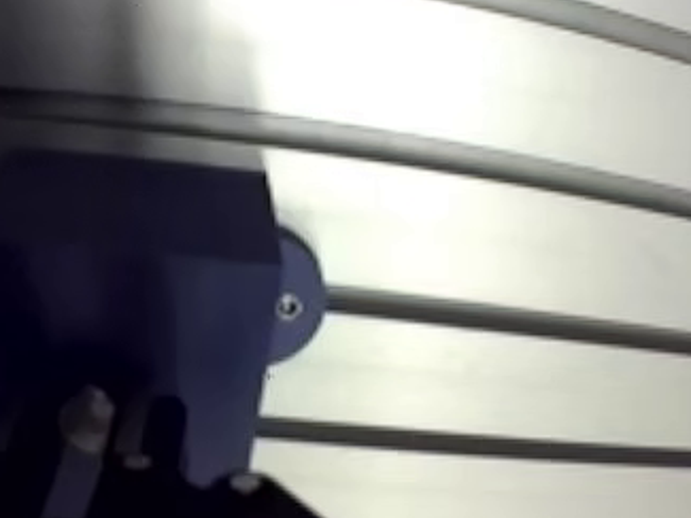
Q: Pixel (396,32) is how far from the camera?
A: 22.2 cm
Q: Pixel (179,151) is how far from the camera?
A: 22.7 cm
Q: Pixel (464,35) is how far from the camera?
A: 22.4 cm
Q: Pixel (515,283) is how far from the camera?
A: 25.8 cm
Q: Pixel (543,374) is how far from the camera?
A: 27.3 cm
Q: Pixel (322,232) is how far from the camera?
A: 24.2 cm
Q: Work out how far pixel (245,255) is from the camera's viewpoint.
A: 17.3 cm
